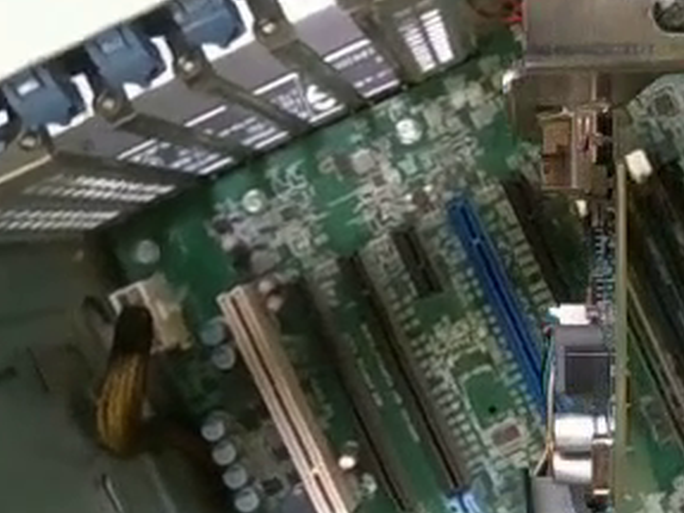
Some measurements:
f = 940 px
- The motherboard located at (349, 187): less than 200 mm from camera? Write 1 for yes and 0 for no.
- 0
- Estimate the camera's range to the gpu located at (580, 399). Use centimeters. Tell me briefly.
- Along the camera's viewing axis, the gpu located at (580, 399) is 14 cm out.
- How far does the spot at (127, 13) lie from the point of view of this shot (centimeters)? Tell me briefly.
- The camera sees the spot at (127, 13) at a depth of 18 cm.
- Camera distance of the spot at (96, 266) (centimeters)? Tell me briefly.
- The z-distance from the camera to the spot at (96, 266) is 34 cm.
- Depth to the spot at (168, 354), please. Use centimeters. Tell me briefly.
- From where the picture was taken, the spot at (168, 354) is about 34 cm away.
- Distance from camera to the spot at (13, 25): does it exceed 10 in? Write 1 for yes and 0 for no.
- 0
